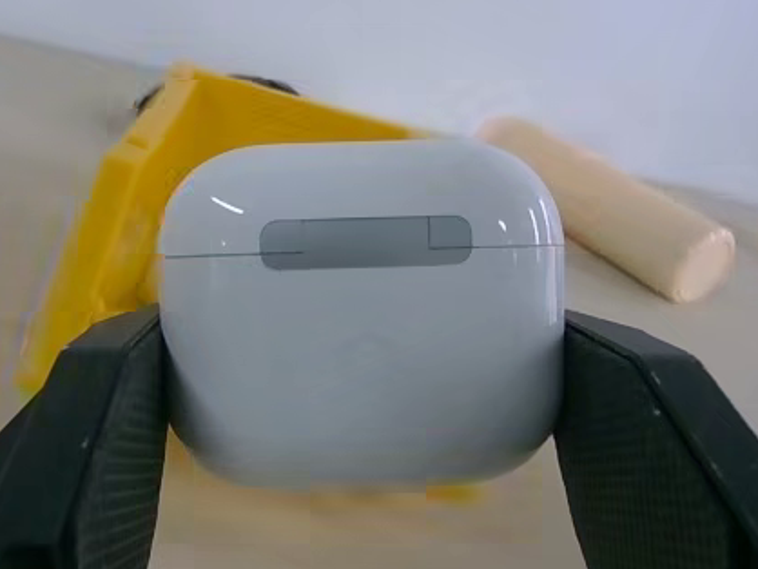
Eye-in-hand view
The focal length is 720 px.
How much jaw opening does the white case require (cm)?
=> 5.0
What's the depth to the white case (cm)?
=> 8.7
